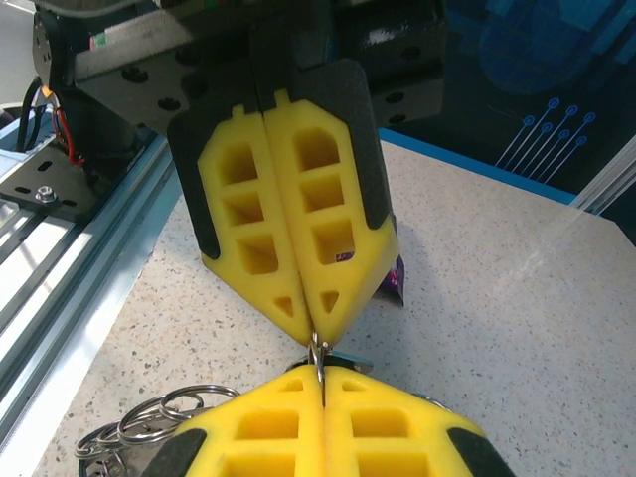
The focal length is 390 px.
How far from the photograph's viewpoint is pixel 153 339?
26.5 cm

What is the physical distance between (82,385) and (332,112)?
231 millimetres

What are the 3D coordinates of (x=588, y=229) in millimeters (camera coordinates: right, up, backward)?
(451, 22, -645)

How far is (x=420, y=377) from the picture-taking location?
31.7cm

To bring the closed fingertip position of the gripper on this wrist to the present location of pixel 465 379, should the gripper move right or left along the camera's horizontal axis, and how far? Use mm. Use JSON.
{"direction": "right", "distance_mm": 123}

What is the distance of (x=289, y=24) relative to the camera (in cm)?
9.3

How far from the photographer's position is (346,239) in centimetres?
10.1

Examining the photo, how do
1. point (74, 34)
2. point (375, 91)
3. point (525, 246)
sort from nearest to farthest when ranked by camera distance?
1. point (375, 91)
2. point (74, 34)
3. point (525, 246)

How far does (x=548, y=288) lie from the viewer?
1.552 feet

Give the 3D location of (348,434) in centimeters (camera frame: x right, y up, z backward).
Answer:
(0.5, -3.1, -6.2)

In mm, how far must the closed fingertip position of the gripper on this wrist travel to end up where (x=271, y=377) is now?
194

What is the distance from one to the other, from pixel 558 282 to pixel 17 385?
1.806ft

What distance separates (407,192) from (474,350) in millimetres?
240

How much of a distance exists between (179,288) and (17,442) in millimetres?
130

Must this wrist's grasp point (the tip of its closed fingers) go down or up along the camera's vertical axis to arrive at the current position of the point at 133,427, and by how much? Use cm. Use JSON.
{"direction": "down", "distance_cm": 7.2}

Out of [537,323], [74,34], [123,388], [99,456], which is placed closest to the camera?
[99,456]

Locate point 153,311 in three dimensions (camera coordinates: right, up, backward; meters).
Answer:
(-0.120, -0.050, -0.280)

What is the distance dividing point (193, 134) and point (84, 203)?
272 mm

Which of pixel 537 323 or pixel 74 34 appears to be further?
pixel 537 323

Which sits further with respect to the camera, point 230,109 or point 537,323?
point 537,323

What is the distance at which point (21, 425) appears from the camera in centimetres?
20.9

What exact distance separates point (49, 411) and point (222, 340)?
107 mm

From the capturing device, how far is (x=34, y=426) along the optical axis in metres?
0.211

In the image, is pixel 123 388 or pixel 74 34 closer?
pixel 123 388

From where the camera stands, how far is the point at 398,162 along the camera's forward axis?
58.5 centimetres

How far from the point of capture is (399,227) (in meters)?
0.462

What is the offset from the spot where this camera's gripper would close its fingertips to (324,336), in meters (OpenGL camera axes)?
(0.000, 0.010, -0.007)
